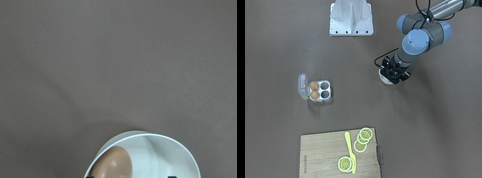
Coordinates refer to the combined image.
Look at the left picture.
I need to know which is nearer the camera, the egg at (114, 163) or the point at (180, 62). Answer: egg at (114, 163)
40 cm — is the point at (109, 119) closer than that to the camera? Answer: yes
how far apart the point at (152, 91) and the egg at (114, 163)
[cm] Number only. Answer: 9.1
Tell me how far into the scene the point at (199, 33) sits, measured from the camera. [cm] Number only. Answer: 20.7
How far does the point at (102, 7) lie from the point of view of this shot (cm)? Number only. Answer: 18.8
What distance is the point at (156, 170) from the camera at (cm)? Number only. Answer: 20.6
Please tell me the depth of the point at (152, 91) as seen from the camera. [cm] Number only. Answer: 20.4
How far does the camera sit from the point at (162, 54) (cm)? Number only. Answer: 20.2
